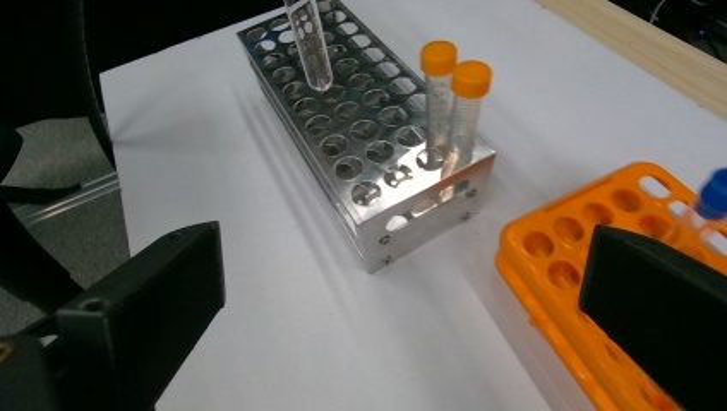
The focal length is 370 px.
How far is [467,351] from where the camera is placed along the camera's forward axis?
0.243 m

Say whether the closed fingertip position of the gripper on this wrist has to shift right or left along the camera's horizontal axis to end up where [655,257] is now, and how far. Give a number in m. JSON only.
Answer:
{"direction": "right", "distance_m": 0.049}

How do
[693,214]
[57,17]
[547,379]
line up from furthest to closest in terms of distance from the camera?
1. [57,17]
2. [547,379]
3. [693,214]

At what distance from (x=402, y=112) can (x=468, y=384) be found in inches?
7.30

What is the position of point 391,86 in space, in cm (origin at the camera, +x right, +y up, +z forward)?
(2.1, 8.9, 28.0)

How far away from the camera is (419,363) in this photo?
24.2 centimetres

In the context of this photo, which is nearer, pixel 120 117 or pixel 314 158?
pixel 314 158

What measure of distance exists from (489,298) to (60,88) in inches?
55.39

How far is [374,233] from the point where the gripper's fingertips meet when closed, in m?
0.125

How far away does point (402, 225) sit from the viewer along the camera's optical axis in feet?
0.817

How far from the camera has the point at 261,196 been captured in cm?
33.1

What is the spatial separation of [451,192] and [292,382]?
16.6 cm

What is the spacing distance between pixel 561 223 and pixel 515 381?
10.3cm

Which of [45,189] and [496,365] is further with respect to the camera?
[45,189]

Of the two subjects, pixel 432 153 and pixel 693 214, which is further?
pixel 432 153

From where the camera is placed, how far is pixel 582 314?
202 mm

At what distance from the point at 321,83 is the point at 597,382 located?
262 millimetres

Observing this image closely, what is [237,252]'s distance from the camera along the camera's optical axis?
0.994ft

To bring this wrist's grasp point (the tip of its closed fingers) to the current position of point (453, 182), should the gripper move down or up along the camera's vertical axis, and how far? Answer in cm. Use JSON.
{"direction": "up", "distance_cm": 2.1}

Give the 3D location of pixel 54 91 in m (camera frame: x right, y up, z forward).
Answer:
(-0.952, 0.350, 1.139)

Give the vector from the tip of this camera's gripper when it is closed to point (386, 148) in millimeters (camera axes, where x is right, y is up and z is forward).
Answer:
(7, 45, 136)

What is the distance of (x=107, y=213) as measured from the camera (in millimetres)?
1182

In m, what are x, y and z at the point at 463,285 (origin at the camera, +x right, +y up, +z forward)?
(0.072, -0.057, 0.267)

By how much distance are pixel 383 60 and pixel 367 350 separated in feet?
0.715

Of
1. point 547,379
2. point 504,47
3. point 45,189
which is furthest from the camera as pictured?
point 45,189

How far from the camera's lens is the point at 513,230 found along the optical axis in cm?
23.2

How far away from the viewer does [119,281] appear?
0.211 feet
